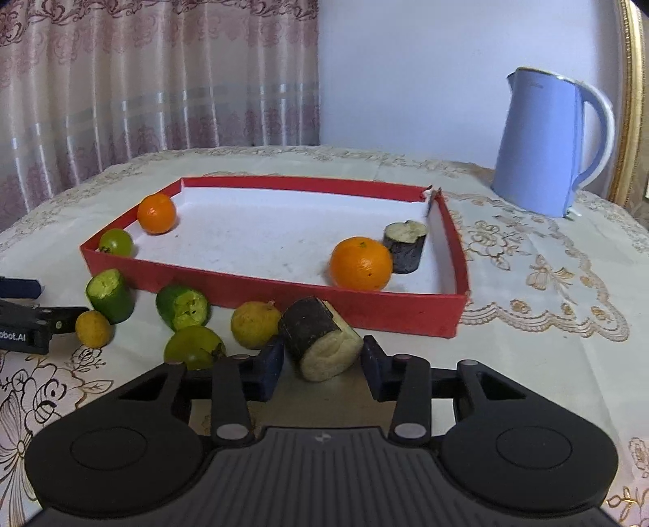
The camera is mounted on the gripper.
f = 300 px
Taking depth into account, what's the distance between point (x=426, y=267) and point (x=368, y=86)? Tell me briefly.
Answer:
The vector from point (x=426, y=267) to point (x=368, y=86) has a length of 110.5 cm.
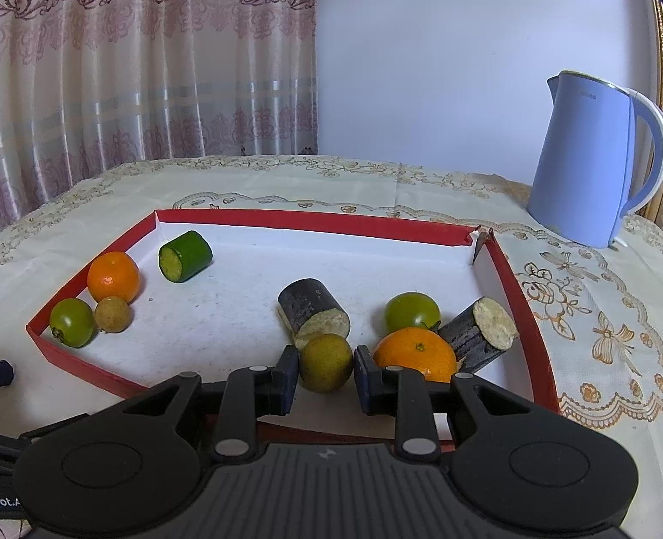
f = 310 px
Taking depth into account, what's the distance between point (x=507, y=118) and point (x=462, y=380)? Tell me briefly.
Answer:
The vector from point (x=507, y=118) to point (x=462, y=380) has a length of 102.6 cm.
